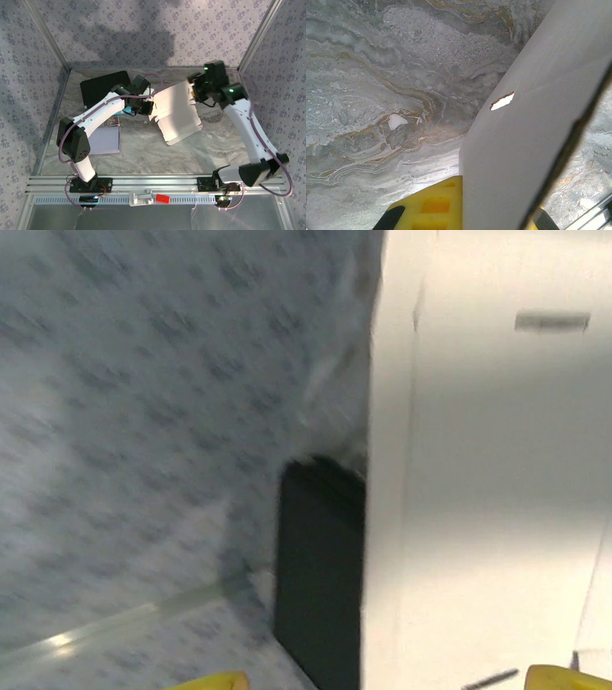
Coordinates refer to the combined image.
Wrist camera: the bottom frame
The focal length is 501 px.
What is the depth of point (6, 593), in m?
0.65
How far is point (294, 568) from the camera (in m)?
0.64
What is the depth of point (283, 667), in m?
0.90
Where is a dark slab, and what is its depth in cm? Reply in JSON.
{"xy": [317, 581], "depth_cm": 60.3}
